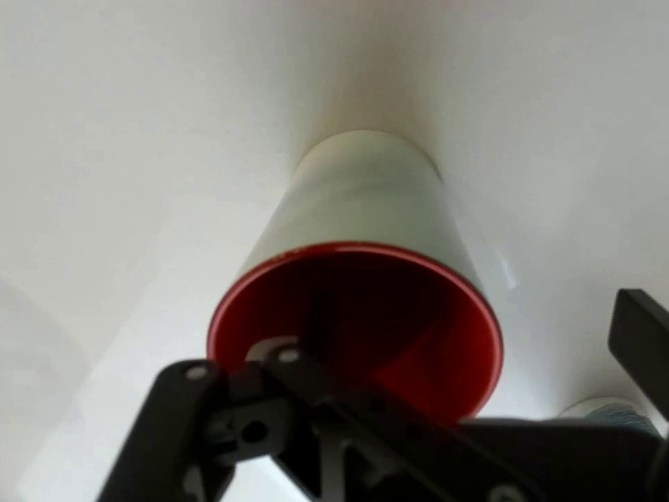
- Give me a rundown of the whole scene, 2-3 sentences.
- A cup with a pale outside and a glossy red inside is in the middle of a plain white surface, with its open end toward the camera. Black gripper parts come in along the bottom and right edges, overlapping the cup's rim. Part of a rounded, bluish-grey item shows at the lower right, mostly hidden by the gripper.
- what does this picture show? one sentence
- A close-up of a black gripper at the rim of a white cup with a red interior, on a white surface.
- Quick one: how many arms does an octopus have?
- Eight arms
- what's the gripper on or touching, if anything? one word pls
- Cup
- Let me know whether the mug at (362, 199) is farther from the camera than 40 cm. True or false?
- false
